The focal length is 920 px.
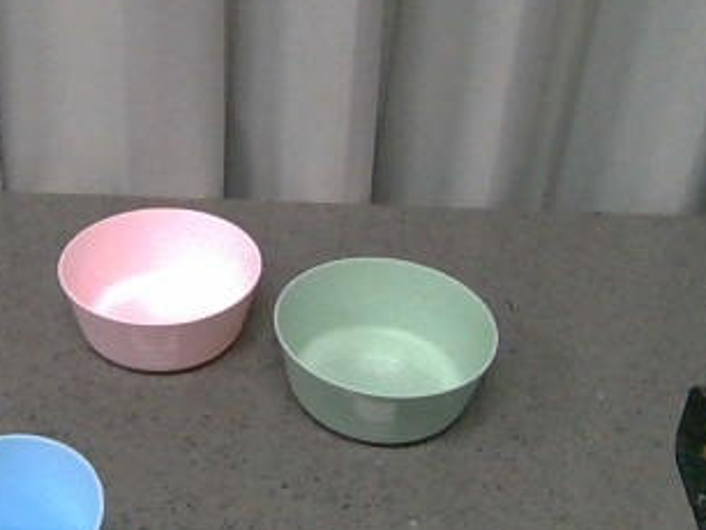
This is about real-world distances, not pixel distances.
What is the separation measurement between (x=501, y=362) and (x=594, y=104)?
0.844 feet

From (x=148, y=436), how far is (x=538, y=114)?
15.43 inches

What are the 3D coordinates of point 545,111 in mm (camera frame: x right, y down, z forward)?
(142, -116, 712)

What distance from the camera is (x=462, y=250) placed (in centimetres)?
66.3

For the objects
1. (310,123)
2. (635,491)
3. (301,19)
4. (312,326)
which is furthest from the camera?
(310,123)

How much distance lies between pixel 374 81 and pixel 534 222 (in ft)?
0.52

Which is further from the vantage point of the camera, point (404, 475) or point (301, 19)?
point (301, 19)

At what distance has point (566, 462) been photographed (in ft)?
1.63

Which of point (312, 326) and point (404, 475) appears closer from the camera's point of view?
point (404, 475)

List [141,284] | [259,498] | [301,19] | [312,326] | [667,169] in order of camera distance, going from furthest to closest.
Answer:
[667,169] > [301,19] > [141,284] > [312,326] > [259,498]

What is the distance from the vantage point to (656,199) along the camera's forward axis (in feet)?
2.41

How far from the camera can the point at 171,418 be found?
1.617 ft

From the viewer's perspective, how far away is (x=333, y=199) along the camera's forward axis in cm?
70.3

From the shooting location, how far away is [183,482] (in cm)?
45.7

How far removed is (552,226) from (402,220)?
108 millimetres

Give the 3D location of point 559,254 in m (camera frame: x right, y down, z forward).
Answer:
(0.140, -0.008, 0.667)

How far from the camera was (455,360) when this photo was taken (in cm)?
52.9

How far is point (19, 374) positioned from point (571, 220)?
0.41m

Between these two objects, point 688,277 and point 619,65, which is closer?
point 688,277

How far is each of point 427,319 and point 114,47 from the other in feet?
0.93

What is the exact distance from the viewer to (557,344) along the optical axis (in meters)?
0.58

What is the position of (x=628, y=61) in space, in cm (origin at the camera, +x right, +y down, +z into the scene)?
(19.6, -14.8, 69.1)

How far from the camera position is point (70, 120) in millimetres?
654
